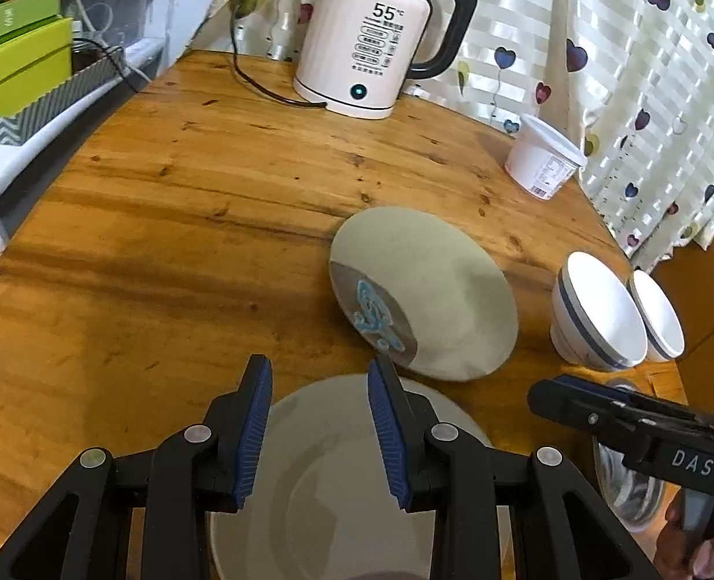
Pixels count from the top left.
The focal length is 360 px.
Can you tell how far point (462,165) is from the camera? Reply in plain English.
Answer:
Estimated at 430 millimeters.
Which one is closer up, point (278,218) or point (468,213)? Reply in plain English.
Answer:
That would be point (278,218).
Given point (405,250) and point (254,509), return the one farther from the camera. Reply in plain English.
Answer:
Farther: point (405,250)
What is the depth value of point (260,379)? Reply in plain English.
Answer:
It's 104 millimeters away.
